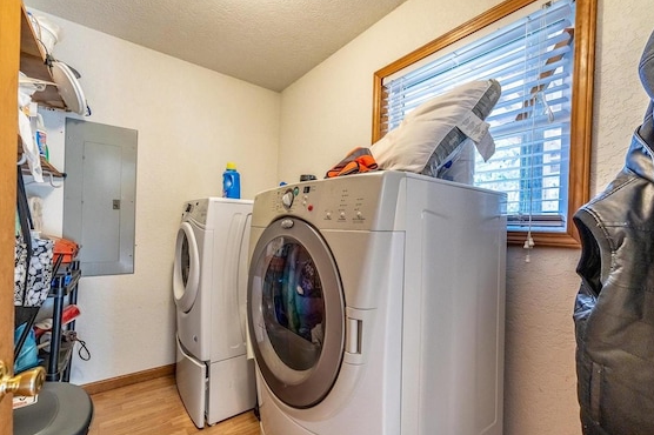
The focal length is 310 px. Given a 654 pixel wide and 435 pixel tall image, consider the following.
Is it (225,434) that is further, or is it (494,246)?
(225,434)

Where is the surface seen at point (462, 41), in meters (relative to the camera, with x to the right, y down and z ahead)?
(0.60, -0.78, 1.39)

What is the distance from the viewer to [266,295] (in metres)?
1.12

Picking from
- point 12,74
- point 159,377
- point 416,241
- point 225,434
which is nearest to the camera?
point 12,74

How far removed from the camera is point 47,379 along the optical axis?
121cm

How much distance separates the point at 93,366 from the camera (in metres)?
1.93

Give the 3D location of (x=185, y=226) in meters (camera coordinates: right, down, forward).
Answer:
(-0.89, 0.06, 1.91)

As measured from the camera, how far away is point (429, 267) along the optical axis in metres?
0.83

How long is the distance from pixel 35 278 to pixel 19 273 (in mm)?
64

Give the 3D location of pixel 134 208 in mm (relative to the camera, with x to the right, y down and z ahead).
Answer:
(-1324, -58, 2086)

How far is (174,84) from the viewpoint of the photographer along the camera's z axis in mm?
2235

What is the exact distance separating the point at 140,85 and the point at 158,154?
47cm

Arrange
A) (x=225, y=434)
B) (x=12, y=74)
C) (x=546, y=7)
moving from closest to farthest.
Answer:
(x=12, y=74), (x=546, y=7), (x=225, y=434)

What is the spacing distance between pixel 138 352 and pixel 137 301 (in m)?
0.35

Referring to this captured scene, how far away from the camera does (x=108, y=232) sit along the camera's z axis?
199 centimetres

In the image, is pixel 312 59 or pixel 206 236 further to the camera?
pixel 312 59

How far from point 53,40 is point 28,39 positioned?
48 cm

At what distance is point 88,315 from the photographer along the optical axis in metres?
1.92

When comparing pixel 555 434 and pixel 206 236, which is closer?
pixel 555 434

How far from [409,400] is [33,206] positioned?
6.98ft

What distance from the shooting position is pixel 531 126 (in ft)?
3.89

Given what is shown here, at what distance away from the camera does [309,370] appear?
2.87ft

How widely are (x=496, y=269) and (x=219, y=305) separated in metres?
1.40
